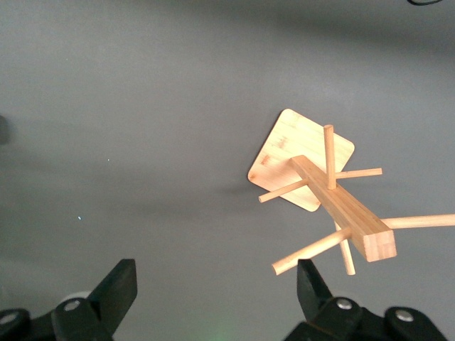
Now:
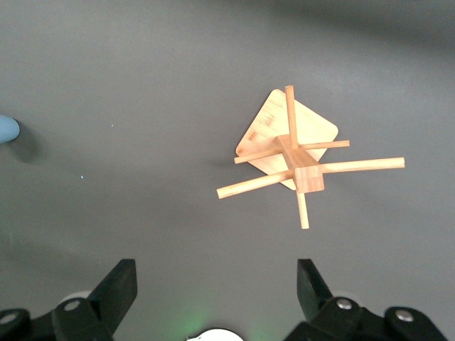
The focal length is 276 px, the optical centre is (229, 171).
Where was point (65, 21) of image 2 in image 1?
[43, 49]
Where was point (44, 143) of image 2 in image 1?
[32, 184]
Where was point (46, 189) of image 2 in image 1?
[40, 234]
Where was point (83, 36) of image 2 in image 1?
[66, 64]
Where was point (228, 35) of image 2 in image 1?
[230, 54]
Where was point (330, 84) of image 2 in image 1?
[343, 99]
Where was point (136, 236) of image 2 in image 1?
[146, 274]
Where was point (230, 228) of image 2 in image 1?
[247, 256]
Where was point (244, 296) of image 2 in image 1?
[266, 323]
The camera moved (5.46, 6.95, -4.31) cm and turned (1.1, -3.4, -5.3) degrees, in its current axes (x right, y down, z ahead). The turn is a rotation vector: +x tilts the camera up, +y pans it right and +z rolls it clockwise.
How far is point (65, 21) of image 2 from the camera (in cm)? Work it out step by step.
In image 1: (43, 49)
Lens distortion: small
With the camera's turn undone = (43, 49) rotated by (-1.1, 3.4, 5.3) degrees = (78, 44)
Disparity in y = 44 − 21 = 23 px
Pixels from centre = 44 − 171 = -127 px
Depth = (focal length × move down − pixels from centre × move ahead) ÷ disparity = (276 × 6.95 − (-127) × (-4.31)) ÷ 23 = (1918.2 − 547.37) ÷ 23 = 1370.83 ÷ 23 = 59.6 cm
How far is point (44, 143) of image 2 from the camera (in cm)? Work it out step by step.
In image 1: (32, 184)
Lens distortion: small
With the camera's turn undone = (32, 184) rotated by (-1.1, 3.4, 5.3) degrees = (55, 172)
Disparity in y = 172 − 143 = 29 px
Pixels from centre = 172 − 171 = 1 px
Depth = (focal length × move down − pixels from centre × move ahead) ÷ disparity = (276 × 6.95 − 1 × (-4.31)) ÷ 29 = (1918.2 − (-4.31)) ÷ 29 = 1922.51 ÷ 29 = 66.3 cm
